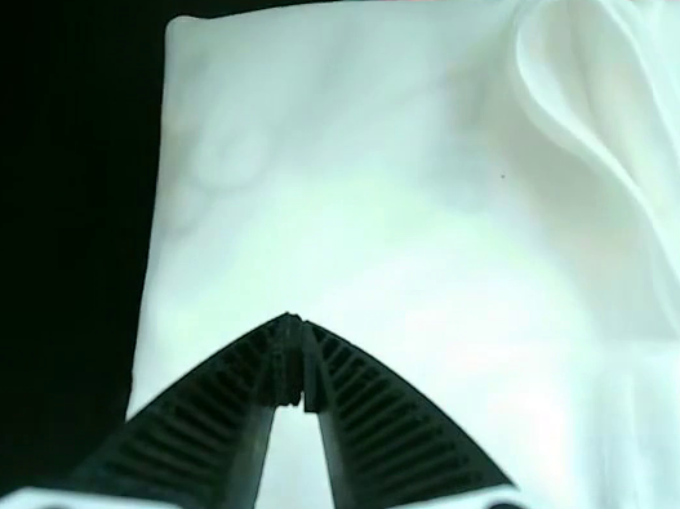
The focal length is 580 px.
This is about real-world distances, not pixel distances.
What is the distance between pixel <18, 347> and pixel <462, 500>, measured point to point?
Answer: ~20.1 cm
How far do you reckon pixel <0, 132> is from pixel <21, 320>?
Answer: ~7.4 cm
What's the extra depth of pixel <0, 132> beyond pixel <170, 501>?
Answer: ~14.1 cm
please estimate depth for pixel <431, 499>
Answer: ~8.4 cm
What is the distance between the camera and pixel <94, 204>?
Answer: ~22.2 cm
